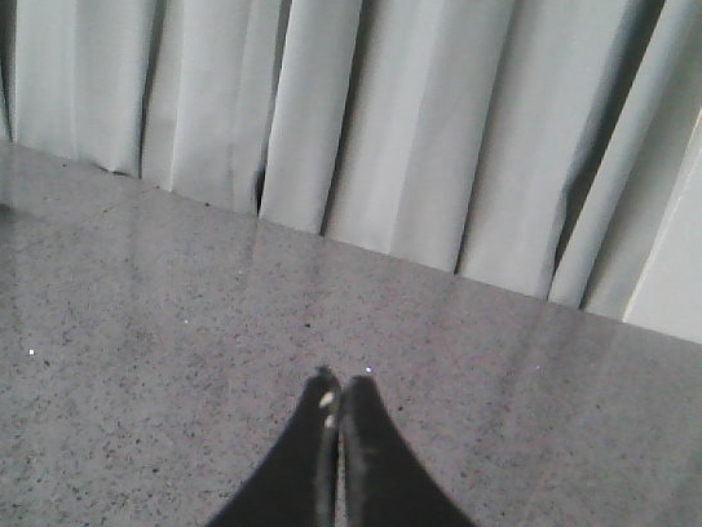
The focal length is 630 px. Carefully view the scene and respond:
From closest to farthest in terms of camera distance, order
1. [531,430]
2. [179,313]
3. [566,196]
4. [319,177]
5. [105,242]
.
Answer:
[531,430], [179,313], [105,242], [566,196], [319,177]

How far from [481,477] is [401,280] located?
0.937ft

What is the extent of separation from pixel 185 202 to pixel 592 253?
469 millimetres

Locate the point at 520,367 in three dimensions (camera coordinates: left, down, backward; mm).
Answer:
(-151, 93, -570)

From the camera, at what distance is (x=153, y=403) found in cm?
42.5

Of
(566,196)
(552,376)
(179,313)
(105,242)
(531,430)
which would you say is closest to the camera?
(531,430)

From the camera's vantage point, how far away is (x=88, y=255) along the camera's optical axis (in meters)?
0.590

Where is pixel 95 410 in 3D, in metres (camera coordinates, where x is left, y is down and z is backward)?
(0.164, 0.094, -0.408)

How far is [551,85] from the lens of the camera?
64.4 centimetres

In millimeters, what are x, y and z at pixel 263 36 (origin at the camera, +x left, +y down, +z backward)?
(94, -243, -674)

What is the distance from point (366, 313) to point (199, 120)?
304 mm

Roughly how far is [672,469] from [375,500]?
489mm

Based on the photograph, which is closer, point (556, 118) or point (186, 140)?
point (556, 118)

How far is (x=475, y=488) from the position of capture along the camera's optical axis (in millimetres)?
419

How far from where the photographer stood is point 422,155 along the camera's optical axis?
0.687 metres

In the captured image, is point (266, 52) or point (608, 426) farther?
point (266, 52)

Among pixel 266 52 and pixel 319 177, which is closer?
pixel 266 52

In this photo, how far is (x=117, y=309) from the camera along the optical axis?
520 mm

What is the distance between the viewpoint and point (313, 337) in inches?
21.39

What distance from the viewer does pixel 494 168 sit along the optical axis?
69.4 cm

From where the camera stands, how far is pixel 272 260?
66.4 cm

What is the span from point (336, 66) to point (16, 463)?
486mm

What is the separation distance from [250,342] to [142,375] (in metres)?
0.094
